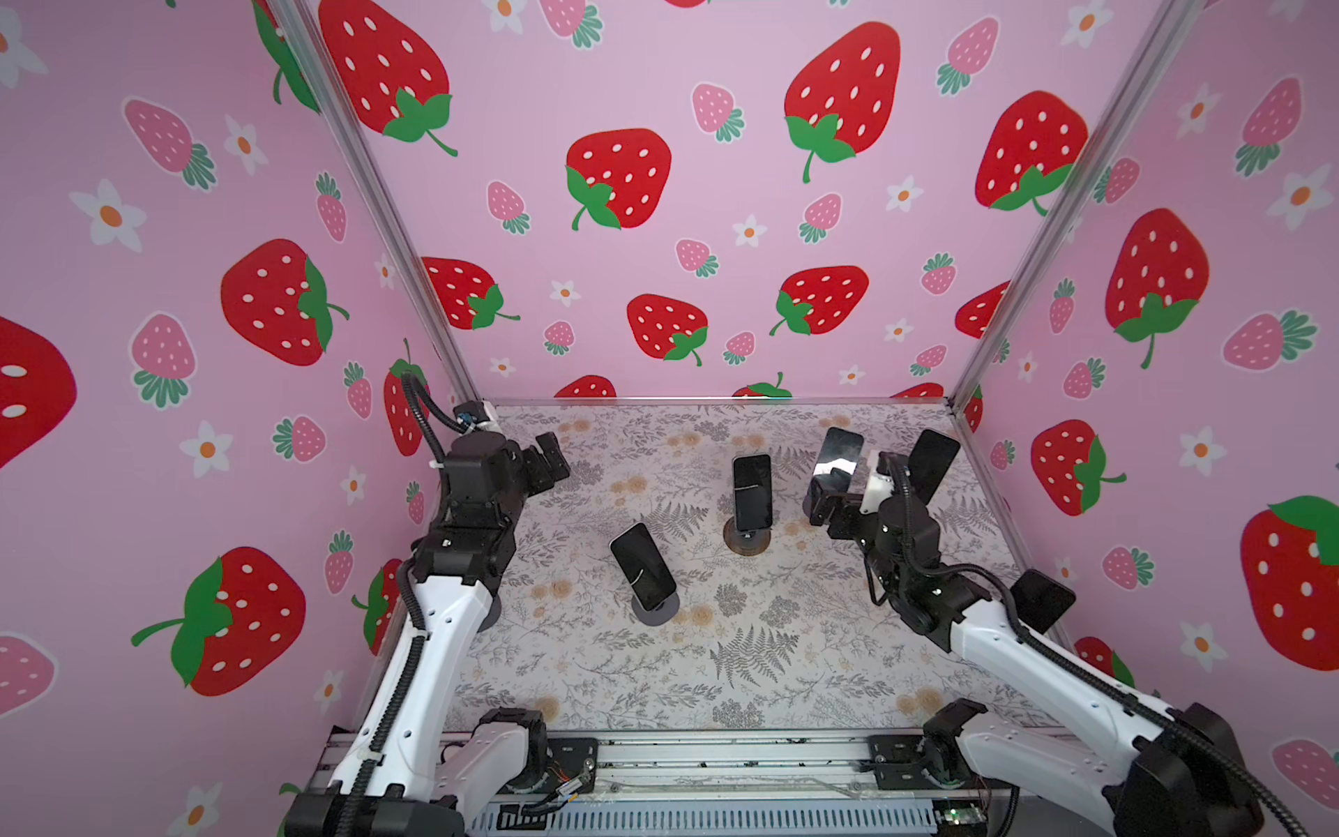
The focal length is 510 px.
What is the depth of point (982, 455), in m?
1.189
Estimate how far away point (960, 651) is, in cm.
56.4
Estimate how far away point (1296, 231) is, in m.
0.563
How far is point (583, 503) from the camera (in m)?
1.052
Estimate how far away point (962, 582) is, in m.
0.602
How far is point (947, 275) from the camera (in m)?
1.028
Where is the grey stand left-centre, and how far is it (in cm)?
(656, 616), 89.9 cm
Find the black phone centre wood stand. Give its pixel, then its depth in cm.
(752, 476), 90.9 cm
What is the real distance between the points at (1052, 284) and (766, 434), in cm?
61.4
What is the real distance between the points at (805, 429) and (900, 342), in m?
0.288
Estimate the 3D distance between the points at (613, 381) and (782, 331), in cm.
41.7
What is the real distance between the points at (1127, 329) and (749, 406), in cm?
70.5
